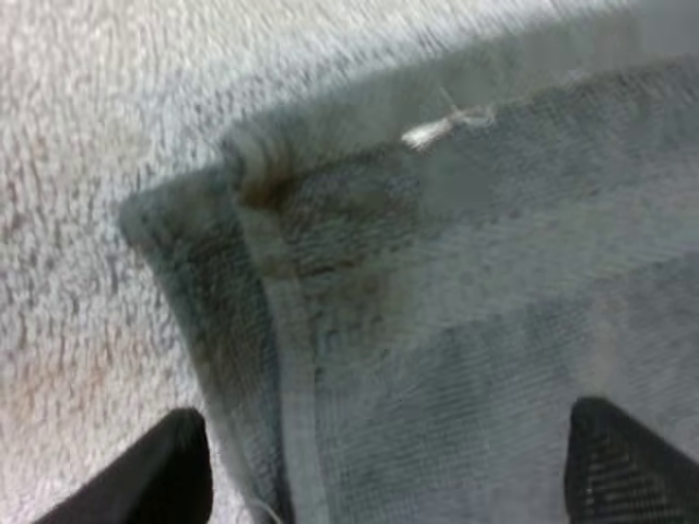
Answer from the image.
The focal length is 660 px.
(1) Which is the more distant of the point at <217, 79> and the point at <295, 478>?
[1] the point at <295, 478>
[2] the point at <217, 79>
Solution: 1
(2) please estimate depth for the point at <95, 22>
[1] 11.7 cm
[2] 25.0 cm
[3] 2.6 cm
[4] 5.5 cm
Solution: 1
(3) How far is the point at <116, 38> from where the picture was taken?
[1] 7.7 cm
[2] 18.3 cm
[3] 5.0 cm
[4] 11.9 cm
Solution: 4
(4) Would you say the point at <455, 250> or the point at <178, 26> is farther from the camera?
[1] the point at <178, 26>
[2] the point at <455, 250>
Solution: 2
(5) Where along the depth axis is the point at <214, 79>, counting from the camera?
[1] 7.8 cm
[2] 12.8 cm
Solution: 2
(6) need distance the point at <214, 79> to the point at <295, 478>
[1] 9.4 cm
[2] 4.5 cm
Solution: 1
